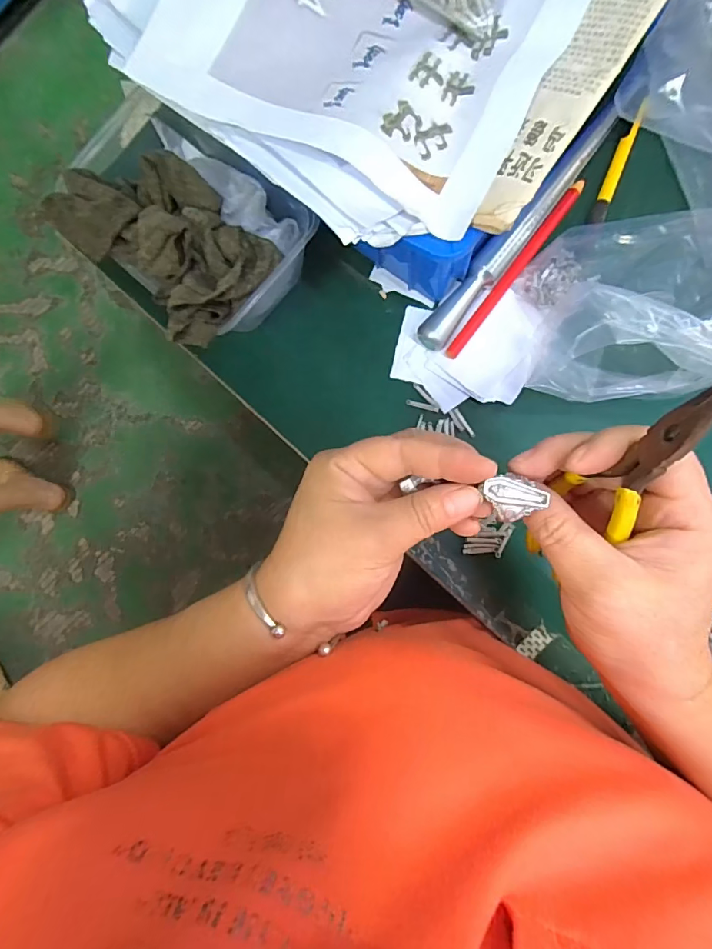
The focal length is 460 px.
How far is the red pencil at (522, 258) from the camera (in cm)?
32.2
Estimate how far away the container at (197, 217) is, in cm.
31.0
